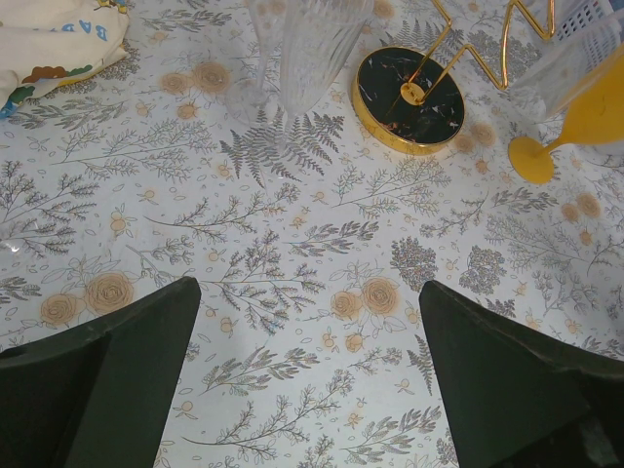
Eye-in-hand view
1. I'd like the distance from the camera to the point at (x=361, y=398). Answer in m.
around 0.363 meters
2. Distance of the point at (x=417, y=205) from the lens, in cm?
around 45.3 centimeters
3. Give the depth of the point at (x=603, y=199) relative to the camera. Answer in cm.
around 54.1 centimeters
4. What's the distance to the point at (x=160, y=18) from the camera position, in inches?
around 17.6 inches
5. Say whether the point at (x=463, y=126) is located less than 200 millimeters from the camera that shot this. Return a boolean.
false
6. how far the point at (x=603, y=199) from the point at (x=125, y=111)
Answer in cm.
around 63.8 centimeters
